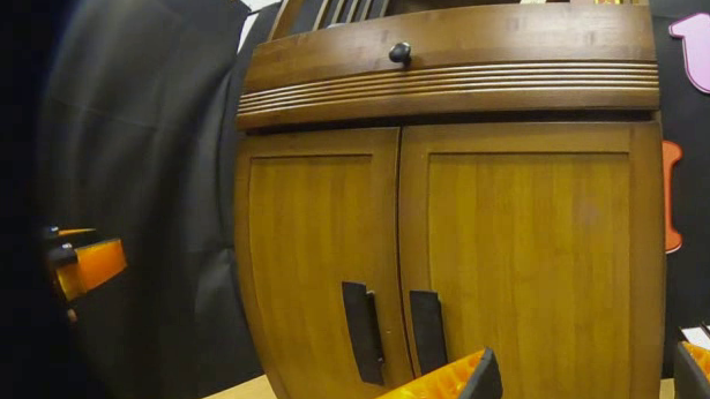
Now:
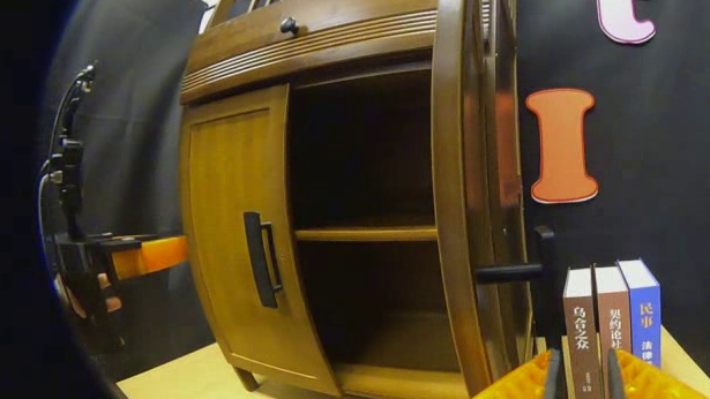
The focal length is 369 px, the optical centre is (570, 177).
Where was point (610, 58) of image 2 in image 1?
[695, 108]
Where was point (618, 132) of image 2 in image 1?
[704, 184]
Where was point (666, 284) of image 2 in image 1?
out of view
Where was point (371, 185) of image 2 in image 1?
hidden
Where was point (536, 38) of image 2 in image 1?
hidden
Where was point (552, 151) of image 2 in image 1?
hidden
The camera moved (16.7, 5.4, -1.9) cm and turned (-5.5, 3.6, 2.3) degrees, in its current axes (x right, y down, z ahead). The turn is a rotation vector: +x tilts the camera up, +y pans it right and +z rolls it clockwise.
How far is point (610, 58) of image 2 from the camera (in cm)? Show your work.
Match in image 1: (695, 108)
Lens distortion: too large to triangulate
Depth by eye ≈ 97.8 cm
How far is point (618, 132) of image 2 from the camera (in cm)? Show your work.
Match in image 1: (704, 184)
Lens distortion: too large to triangulate
Depth by eye ≈ 97.3 cm
